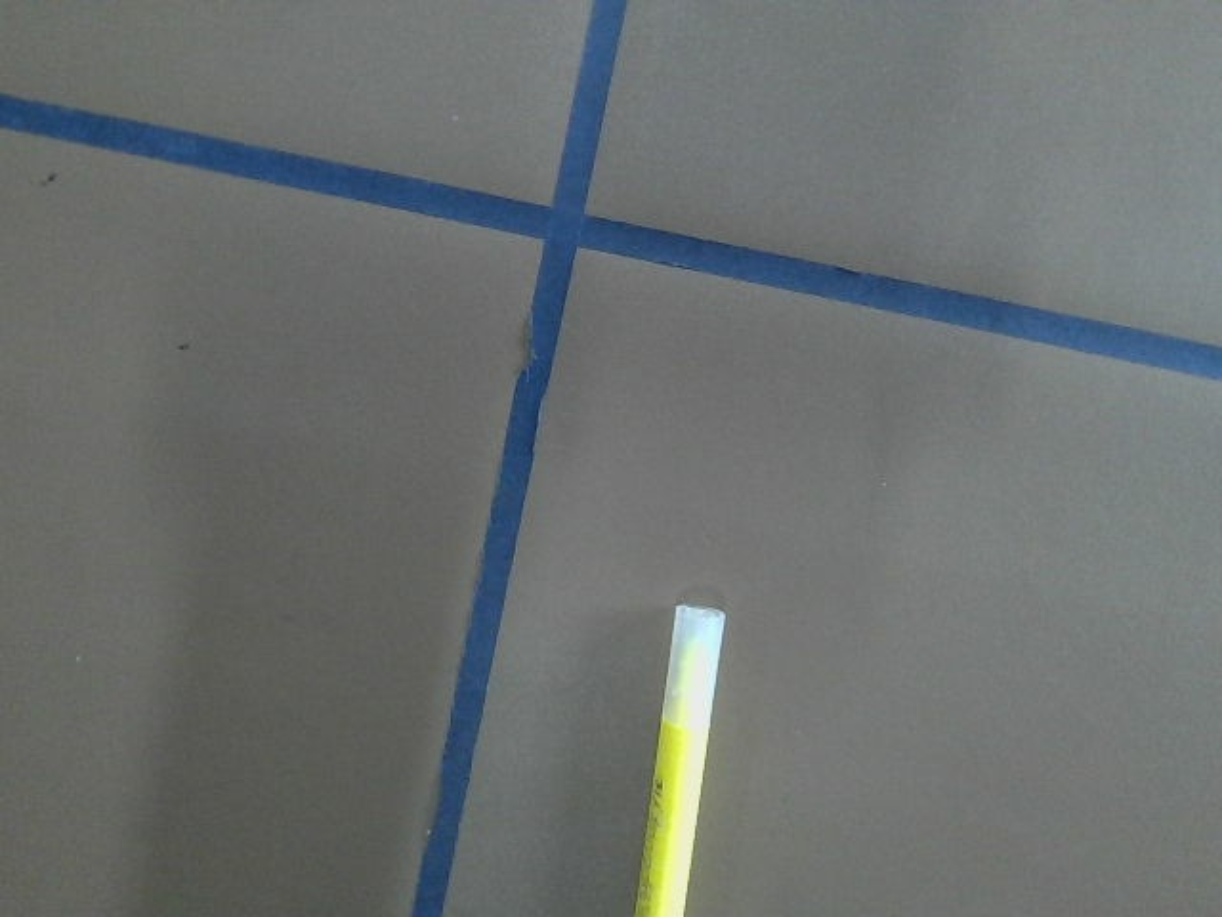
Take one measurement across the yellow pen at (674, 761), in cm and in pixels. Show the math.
Physical span ≈ 1.5 cm
Edge pixels: (657, 759), (704, 766)
Span in pixels = √((704 − 657)² + (766 − 759)²) = 48 px
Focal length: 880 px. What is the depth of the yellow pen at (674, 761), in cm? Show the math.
Depth = focal length × physical span ÷ span in pixels = 880 × 1.5 ÷ 48 = 27.5 cm
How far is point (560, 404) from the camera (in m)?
0.278
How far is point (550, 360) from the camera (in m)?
0.277
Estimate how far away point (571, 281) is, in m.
0.275
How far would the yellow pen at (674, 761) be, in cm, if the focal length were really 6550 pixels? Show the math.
Depth = focal length × physical span ÷ span in pixels = 6550 × 1.5 ÷ 48 = 204.7 cm
